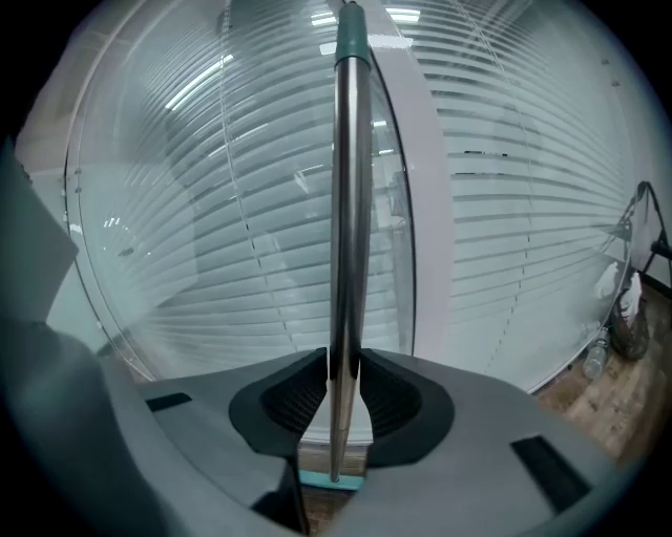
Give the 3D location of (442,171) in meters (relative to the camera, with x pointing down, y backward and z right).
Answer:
(-0.090, -0.114, 0.092)

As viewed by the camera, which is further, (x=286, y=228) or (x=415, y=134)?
(x=286, y=228)

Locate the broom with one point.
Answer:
(349, 210)

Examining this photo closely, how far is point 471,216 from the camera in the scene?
0.416 ft

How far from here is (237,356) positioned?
0.233 metres

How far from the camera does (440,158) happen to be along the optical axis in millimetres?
109

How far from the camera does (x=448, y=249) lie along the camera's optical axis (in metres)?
0.141

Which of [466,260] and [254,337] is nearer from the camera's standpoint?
[466,260]

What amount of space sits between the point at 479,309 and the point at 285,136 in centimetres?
29.8

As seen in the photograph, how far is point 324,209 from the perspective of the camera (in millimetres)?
144

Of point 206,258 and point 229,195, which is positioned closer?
point 229,195

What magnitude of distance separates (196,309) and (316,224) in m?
0.239

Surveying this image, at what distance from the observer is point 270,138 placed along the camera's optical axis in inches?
4.75

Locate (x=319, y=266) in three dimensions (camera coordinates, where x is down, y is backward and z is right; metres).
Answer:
(-0.004, -0.166, -0.021)

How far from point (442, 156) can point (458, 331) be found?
0.208 metres

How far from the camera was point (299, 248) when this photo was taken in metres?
0.160

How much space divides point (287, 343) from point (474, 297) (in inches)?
10.11

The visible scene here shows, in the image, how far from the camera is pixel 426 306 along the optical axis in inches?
6.52
